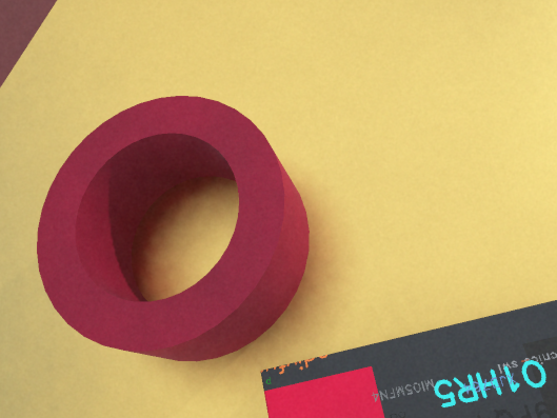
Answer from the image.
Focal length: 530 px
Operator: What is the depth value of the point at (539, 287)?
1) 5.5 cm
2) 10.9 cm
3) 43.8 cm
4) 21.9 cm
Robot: 4) 21.9 cm
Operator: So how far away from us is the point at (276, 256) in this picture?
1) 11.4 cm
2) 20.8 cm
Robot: 2) 20.8 cm
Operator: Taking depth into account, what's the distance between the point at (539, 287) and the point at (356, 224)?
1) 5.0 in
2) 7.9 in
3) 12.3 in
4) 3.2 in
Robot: 4) 3.2 in
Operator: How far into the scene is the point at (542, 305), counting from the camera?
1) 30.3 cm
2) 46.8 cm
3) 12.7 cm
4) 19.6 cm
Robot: 4) 19.6 cm
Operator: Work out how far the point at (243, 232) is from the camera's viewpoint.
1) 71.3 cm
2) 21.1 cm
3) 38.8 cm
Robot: 2) 21.1 cm
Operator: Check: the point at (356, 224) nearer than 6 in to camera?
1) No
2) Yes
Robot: 1) No
